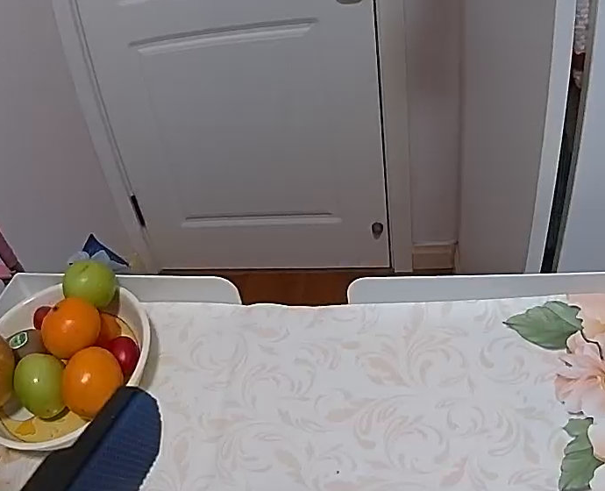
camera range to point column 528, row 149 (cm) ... 47.3
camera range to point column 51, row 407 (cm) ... 39.3
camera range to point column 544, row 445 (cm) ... 33.2
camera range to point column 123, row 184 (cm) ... 149.4
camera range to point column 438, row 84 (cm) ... 116.4
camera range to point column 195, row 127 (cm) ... 134.8
